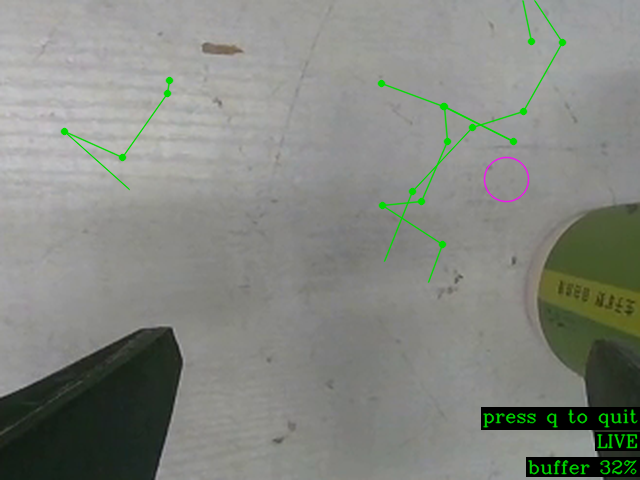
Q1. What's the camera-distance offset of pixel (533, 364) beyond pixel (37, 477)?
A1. 0.186 meters

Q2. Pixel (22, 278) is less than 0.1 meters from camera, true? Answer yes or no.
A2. no

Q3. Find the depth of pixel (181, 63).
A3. 0.250 meters

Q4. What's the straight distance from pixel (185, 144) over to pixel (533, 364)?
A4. 0.150 meters

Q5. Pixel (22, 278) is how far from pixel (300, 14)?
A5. 0.121 meters

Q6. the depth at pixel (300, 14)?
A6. 0.257 meters

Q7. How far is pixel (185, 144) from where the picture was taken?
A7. 0.252 meters

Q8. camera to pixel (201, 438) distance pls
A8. 0.259 meters

